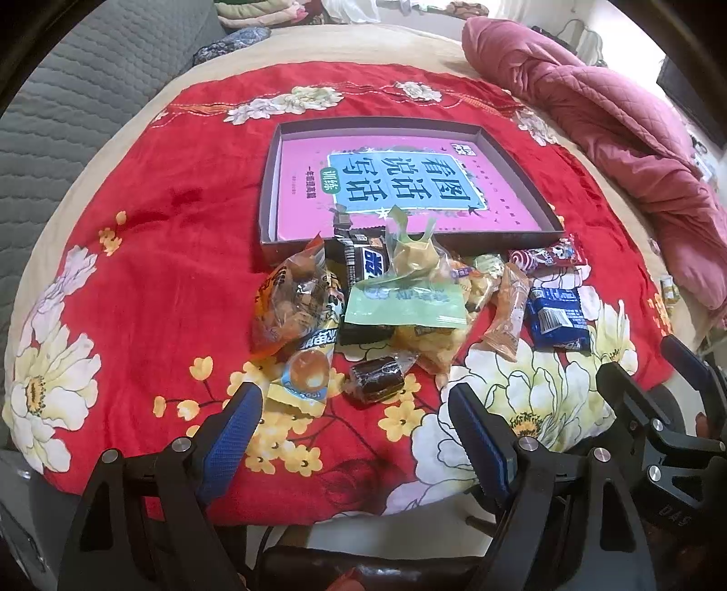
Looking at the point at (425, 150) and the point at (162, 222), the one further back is the point at (425, 150).
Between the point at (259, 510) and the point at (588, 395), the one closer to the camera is the point at (259, 510).
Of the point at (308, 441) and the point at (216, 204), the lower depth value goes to the point at (308, 441).
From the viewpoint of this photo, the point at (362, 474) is 15.4cm away.
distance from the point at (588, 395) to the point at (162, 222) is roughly 47.6cm
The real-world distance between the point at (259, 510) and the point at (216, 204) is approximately 28.4cm.
